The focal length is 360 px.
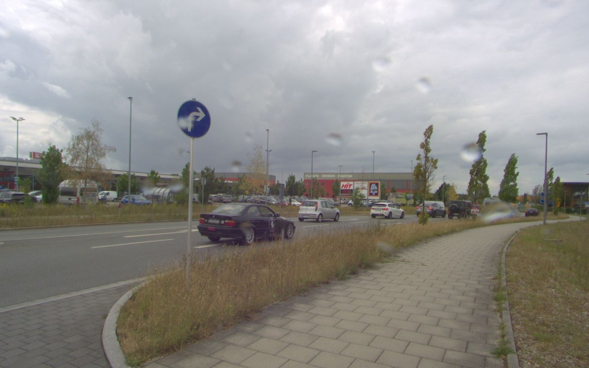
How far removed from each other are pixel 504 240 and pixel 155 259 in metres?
14.3

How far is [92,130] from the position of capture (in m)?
25.1

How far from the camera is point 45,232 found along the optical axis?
13.3 m

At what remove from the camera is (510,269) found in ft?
27.3

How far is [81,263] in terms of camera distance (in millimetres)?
7751

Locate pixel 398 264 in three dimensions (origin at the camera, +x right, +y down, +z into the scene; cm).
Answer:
(247, 185, 880)

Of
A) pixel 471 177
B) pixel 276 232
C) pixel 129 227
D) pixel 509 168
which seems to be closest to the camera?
pixel 276 232

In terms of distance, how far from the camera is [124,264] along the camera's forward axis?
26.0 ft

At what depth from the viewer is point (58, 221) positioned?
16526 millimetres

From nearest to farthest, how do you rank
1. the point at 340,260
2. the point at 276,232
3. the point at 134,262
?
the point at 340,260 → the point at 134,262 → the point at 276,232

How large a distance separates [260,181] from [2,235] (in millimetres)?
28051

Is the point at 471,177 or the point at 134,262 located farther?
the point at 471,177

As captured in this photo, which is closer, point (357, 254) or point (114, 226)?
point (357, 254)

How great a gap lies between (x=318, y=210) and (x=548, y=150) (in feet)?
65.7

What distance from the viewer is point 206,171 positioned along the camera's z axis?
4222 cm

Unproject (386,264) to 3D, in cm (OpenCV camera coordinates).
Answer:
(215, 184, 872)

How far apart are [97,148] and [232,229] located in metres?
18.4

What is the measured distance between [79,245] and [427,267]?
30.7 ft

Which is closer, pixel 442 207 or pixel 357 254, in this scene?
pixel 357 254

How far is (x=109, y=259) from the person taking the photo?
847cm

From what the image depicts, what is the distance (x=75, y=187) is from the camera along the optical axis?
25.2 m

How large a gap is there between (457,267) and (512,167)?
117 ft

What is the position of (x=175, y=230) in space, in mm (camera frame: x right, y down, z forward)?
(-5127, 1930, 15344)
